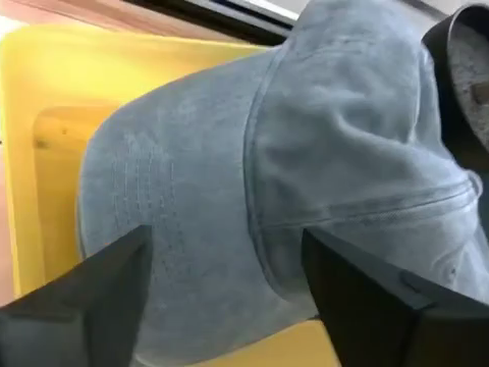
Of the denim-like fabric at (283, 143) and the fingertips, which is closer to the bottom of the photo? the fingertips
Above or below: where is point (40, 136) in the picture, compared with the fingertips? above
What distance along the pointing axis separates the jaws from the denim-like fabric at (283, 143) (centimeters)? 1.6cm
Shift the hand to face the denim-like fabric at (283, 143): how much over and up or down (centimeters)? 1.8cm right, then 3.0cm up
